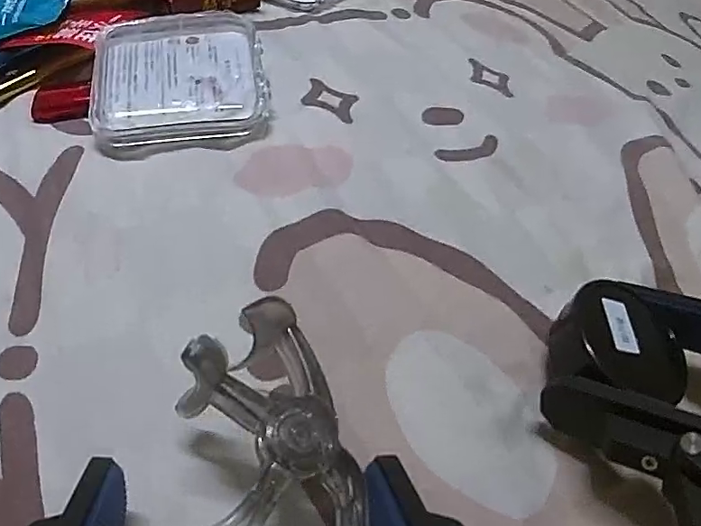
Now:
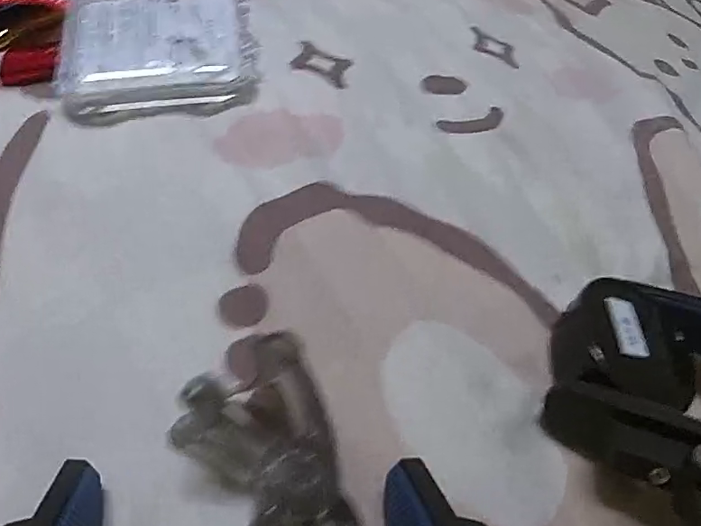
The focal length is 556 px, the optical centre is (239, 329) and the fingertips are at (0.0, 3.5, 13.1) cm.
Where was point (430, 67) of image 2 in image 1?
[431, 99]
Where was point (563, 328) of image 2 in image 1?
[557, 332]
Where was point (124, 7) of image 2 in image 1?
[148, 49]
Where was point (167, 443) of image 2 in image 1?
[191, 448]
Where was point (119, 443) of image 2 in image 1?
[151, 445]
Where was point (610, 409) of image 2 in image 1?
[603, 402]
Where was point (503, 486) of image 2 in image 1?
[496, 475]
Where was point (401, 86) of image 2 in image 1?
[403, 118]
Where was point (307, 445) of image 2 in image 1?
[307, 403]
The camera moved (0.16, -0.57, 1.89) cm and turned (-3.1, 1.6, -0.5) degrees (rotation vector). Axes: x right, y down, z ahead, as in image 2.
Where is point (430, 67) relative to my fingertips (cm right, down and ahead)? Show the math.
Same point in image 1: (431, 99)
Lens distortion: too large to triangulate
Estimated depth: about 21.5 cm
Right of the camera: about 8.5 cm
Down from the camera: about -11.6 cm
From the fingertips = (right, down, depth) - fingertips = (8.5, -11.6, 21.5) - (0.0, 3.5, 13.1) = (8.5, -15.1, 8.4) cm
Would closing now pinch that exact spot? no
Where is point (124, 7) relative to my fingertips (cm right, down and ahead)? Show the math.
Same point in image 1: (148, 49)
Lens distortion: too large to triangulate
Estimated depth: about 19.9 cm
Right of the camera: about -4.7 cm
Down from the camera: about -13.3 cm
From the fingertips = (right, down, depth) - fingertips = (-4.7, -13.3, 19.9) - (0.0, 3.5, 13.1) = (-4.7, -16.8, 6.8) cm
Would closing now pinch that exact spot? no
